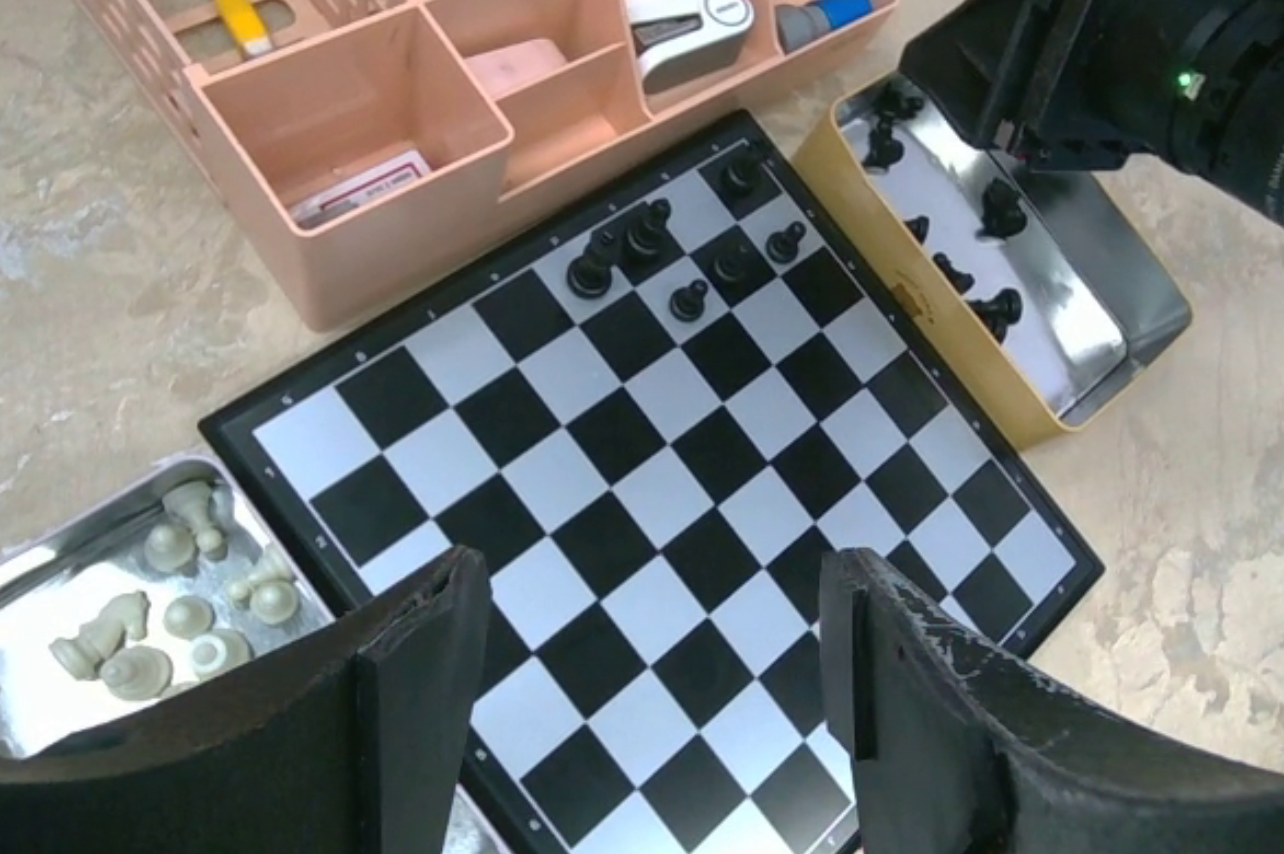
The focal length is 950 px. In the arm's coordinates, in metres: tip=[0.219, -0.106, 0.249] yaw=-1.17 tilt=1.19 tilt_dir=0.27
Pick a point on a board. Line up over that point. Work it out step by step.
Board: pixel (651, 454)
Where the gripper would land: (502, 672)
Gap right in the image ~ 0.052 m
Gap up in the image ~ 0.087 m
Image right, in the arm's axes = (cos(yaw), sin(yaw)) = (cos(-1.17), sin(-1.17)) = (0.390, -0.921)
Image up, in the arm's axes = (-sin(yaw), cos(yaw)) = (0.921, 0.390)
Move = gap right * image right + gap up * image up = 0.052 * (0.390, -0.921) + 0.087 * (0.921, 0.390) = (0.100, -0.014) m
New position = tip + move = (0.219, -0.106) + (0.100, -0.014) = (0.319, -0.120) m
Length of the move = sqrt(0.100**2 + (-0.014)**2) = 0.101 m
Lined up before moving (within 0.02 m)? 0.101 >= 0.02, so no
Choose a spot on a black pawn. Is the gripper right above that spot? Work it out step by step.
Black pawn: pixel (781, 246)
Where the gripper would land: (502, 672)
Gap right in the image ~ 0.109 m
Gap up in the image ~ 0.191 m
Image right, in the arm's axes = (cos(yaw), sin(yaw)) = (cos(-1.17), sin(-1.17)) = (0.390, -0.921)
Image up, in the arm's axes = (-sin(yaw), cos(yaw)) = (0.921, 0.390)
Move = gap right * image right + gap up * image up = 0.109 * (0.390, -0.921) + 0.191 * (0.921, 0.390) = (0.218, -0.026) m
New position = tip + move = (0.219, -0.106) + (0.218, -0.026) = (0.437, -0.132) m
Length of the move = sqrt(0.218**2 + (-0.026)**2) = 0.220 m
Lined up (within 0.02 m)? 0.220 >= 0.02, so no
